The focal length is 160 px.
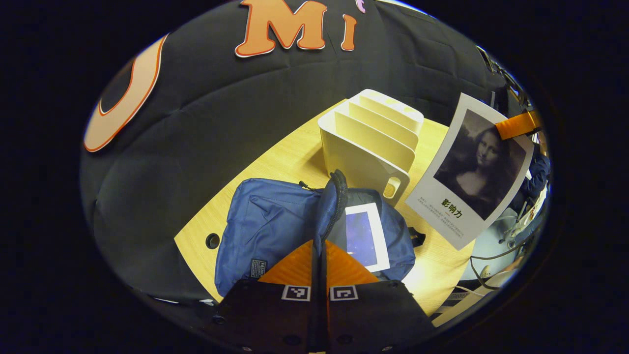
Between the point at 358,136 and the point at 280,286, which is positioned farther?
the point at 358,136

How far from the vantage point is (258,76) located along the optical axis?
0.33m

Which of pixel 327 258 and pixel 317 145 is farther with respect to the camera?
pixel 317 145

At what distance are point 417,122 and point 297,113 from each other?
45.1cm

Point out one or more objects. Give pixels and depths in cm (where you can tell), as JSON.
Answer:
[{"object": "wooden table", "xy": [290, 157], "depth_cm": 54.7}, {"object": "portrait cover", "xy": [473, 172]}, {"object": "white bookshelf", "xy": [368, 142], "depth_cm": 38.1}, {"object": "blue schoolbag", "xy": [265, 226], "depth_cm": 29.1}]

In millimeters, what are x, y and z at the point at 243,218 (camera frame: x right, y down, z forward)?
(-148, 90, 294)

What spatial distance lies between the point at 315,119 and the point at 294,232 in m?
0.59

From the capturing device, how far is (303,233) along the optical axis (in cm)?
29.3

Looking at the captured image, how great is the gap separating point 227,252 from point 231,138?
1.114ft

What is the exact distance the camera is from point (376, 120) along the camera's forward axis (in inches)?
15.65

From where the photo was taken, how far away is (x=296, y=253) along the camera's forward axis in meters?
0.12

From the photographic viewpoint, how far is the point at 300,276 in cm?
8.3

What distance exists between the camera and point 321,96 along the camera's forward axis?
0.62 meters

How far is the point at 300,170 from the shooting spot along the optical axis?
0.51 metres

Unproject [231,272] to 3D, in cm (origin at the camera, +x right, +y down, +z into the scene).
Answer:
(-15.6, 19.7, 21.6)

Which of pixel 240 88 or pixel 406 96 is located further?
pixel 406 96

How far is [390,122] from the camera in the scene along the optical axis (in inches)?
14.78

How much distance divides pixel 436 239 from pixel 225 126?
0.66 meters
